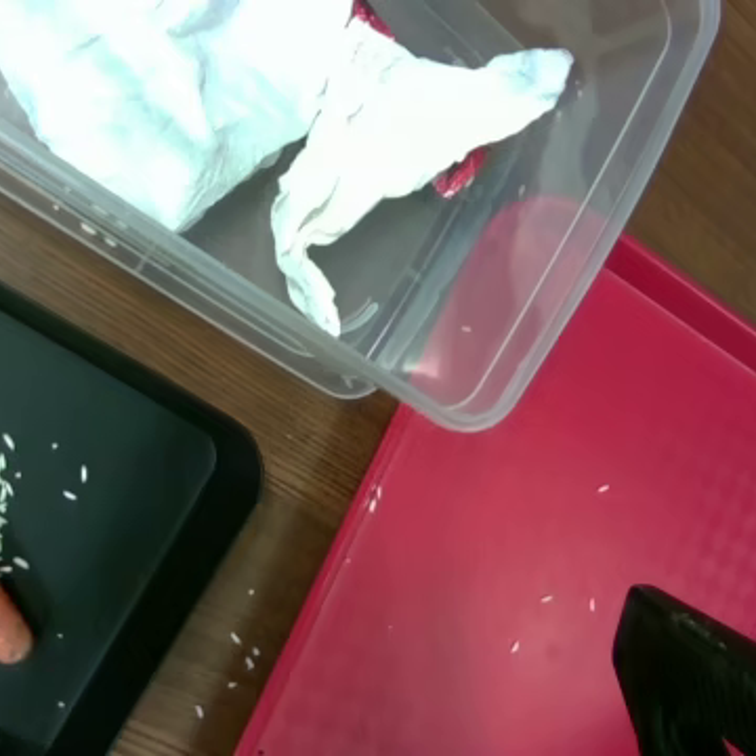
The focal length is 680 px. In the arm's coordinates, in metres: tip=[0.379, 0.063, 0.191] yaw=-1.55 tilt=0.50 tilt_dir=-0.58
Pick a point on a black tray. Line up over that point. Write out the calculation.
Black tray: at (124, 547)
Where the gripper would land: (146, 437)
Error right in the picture ≈ -0.009 m
Error up in the picture ≈ -0.046 m
Picture right, in the arm's axes = (cos(yaw), sin(yaw)) = (cos(-1.55), sin(-1.55)) = (0.021, -1.000)
Picture up, in the arm's axes = (-sin(yaw), cos(yaw)) = (1.000, 0.021)
Move = error right * picture right + error up * picture up = -0.009 * (0.021, -1.000) + (-0.046) * (1.000, 0.021) = (-0.046, 0.008) m
New position = tip + move = (0.379, 0.063) + (-0.046, 0.008) = (0.333, 0.071) m
Length of the move = sqrt((-0.046)^2 + 0.008^2) = 0.047 m
Already lined up (within 0.02 m)? 0.047 >= 0.02, so no
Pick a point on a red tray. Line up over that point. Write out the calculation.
Red tray: at (664, 473)
Where the gripper would land: (146, 437)
Error right in the picture ≈ 0.279 m
Error up in the picture ≈ -0.029 m
Picture right, in the arm's axes = (cos(yaw), sin(yaw)) = (cos(-1.55), sin(-1.55)) = (0.021, -1.000)
Picture up, in the arm's axes = (-sin(yaw), cos(yaw)) = (1.000, 0.021)
Move = error right * picture right + error up * picture up = 0.279 * (0.021, -1.000) + (-0.029) * (1.000, 0.021) = (-0.023, -0.280) m
New position = tip + move = (0.379, 0.063) + (-0.023, -0.280) = (0.356, -0.217) m
Length of the move = sqrt((-0.023)^2 + (-0.280)^2) = 0.281 m
Already lined up (within 0.02 m)? 0.281 >= 0.02, so no
